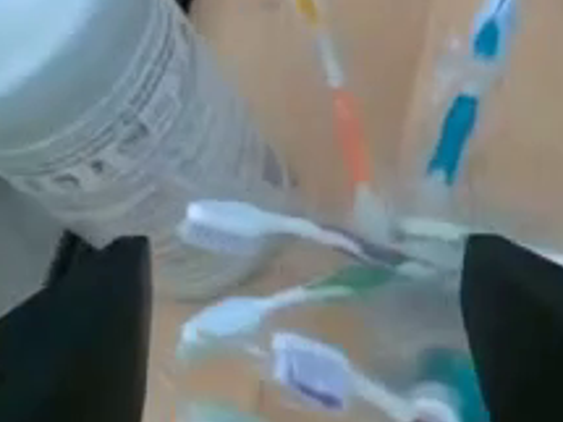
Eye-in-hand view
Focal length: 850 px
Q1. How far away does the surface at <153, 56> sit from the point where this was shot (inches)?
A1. About 12.3 inches.

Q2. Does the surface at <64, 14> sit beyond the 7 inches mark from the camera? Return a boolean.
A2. True

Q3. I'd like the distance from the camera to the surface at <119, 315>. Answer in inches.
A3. It's roughly 3.4 inches from the lens.

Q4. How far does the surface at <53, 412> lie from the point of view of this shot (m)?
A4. Around 0.068 metres.

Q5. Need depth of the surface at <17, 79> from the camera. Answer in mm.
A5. That's 278 millimetres.

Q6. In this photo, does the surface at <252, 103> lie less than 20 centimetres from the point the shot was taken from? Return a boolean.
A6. False

